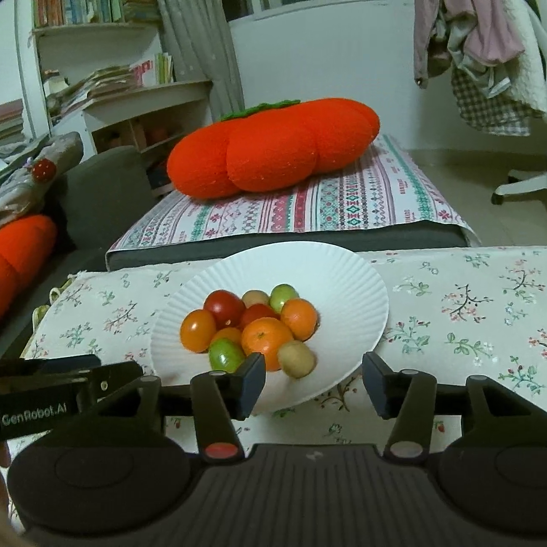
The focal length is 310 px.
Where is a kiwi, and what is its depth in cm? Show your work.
Pixel: (296, 359)
Edge pixels: (282, 345), (310, 373)
Size in the image = √((310 − 282)² + (373 − 345)²) = 40 px
True size ≈ 2.8 cm
Distance = focal length × true size ÷ size in the image = 310 × 2.8 ÷ 40 = 21.7 cm
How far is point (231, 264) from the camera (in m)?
0.338
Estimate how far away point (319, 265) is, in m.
0.320
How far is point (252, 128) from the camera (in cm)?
38.5
